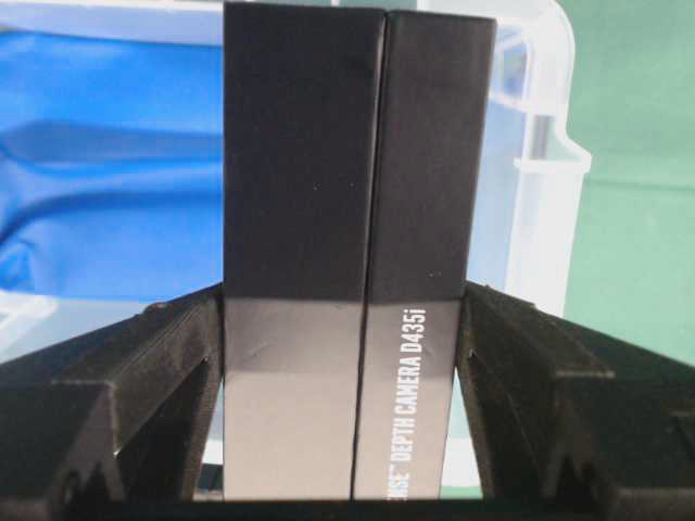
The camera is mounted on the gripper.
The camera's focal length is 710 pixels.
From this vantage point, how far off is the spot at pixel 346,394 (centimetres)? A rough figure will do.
Approx. 15 centimetres.

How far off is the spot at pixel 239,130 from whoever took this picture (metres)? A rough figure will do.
Approx. 0.13 metres.

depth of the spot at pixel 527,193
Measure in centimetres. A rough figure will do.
Approx. 25 centimetres.

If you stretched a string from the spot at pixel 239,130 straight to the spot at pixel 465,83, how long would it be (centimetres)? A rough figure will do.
Approx. 4 centimetres.

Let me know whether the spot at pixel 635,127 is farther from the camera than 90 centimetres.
No.

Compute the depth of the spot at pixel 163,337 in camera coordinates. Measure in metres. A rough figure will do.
Approx. 0.11 metres.

